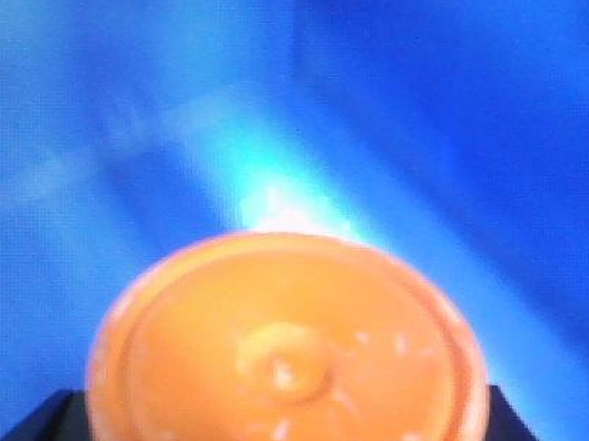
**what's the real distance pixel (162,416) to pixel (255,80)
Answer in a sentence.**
The segment joining pixel (162,416) and pixel (255,80) has a length of 344mm.

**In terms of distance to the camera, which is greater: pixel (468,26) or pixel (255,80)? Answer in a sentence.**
Looking at pixel (468,26) and pixel (255,80), the one further back is pixel (255,80).

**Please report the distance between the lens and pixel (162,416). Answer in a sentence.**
The distance from the camera to pixel (162,416) is 77mm.

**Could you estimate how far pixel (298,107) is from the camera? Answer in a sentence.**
The camera is separated from pixel (298,107) by 400mm.

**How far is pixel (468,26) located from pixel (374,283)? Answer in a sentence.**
Pixel (468,26) and pixel (374,283) are 239mm apart.

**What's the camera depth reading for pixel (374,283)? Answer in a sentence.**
Along the camera's viewing axis, pixel (374,283) is 92mm out.

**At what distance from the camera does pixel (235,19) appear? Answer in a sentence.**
The camera sees pixel (235,19) at a depth of 381mm.

